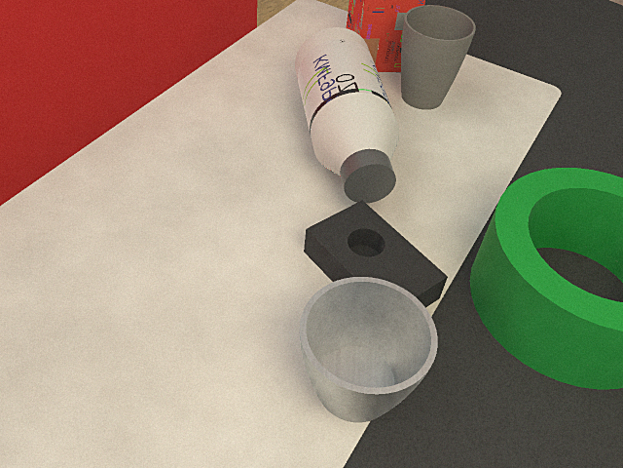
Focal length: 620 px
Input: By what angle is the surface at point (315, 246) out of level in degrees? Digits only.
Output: 89
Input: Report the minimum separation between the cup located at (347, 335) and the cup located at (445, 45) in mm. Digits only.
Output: 195
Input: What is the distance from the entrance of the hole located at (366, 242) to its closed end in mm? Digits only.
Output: 13
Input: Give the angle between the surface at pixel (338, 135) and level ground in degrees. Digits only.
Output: 53
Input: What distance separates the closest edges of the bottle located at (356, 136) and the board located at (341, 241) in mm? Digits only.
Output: 4
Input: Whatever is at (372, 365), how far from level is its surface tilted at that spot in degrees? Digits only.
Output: 0
